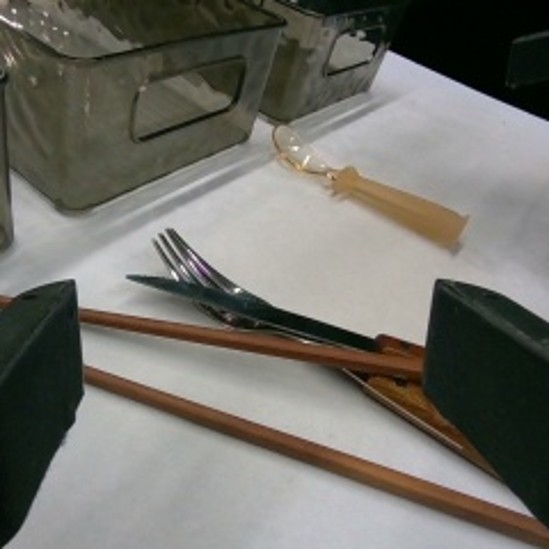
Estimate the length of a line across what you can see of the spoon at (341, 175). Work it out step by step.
True span ≈ 13.2 cm
Edge pixels: (273, 141), (459, 234)
Apparent span = √((459 - 273)² + (234 - 141)²) = 208 px
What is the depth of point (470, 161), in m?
0.384
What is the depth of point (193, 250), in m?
0.239
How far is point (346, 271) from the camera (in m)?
0.252
